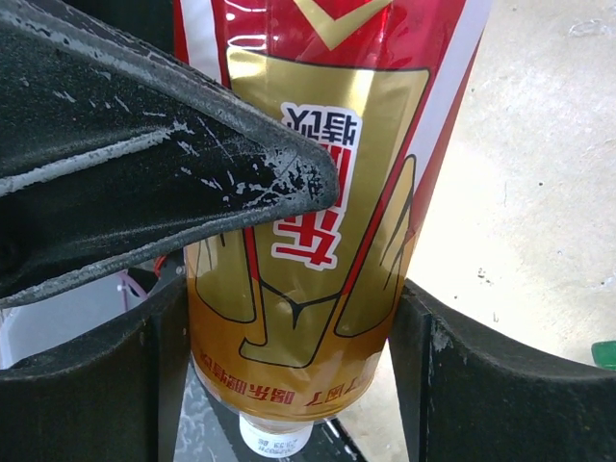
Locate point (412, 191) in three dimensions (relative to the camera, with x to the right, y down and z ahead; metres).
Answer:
(0.024, -0.009, 0.098)

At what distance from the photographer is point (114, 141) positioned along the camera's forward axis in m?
0.075

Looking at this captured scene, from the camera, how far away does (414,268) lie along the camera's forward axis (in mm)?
361

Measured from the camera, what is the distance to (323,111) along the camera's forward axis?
83 millimetres

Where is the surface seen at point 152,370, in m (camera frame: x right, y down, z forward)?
(-0.038, 0.034, 0.099)

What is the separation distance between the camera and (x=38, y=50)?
67 mm

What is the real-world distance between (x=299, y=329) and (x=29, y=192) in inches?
2.66

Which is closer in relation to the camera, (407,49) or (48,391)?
(48,391)

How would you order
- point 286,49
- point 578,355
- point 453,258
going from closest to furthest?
point 286,49 < point 578,355 < point 453,258

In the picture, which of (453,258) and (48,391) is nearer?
(48,391)

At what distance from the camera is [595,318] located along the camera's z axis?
0.278m

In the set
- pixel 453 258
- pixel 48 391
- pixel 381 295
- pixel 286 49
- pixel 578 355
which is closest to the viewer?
pixel 48 391

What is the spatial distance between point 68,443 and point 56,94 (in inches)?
2.28

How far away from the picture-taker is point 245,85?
8.1 cm

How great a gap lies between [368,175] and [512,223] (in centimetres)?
27.1

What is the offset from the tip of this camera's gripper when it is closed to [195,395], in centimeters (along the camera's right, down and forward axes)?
(-12.3, 17.1, 32.1)

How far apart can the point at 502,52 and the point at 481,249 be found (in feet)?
0.561

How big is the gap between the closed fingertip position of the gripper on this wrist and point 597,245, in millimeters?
245

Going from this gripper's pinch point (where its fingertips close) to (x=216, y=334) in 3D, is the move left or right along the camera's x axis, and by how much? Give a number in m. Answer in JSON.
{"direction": "left", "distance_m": 0.020}

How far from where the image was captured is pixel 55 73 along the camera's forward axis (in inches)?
2.71

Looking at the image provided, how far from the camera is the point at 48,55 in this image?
67mm

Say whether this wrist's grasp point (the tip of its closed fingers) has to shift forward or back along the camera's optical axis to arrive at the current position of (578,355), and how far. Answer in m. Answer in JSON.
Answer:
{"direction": "forward", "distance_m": 0.129}

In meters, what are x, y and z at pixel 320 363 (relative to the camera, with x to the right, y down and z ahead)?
(0.003, 0.036, 0.112)

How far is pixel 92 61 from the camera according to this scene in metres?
0.068

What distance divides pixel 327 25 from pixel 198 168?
0.036m

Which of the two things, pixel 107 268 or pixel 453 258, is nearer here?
pixel 107 268
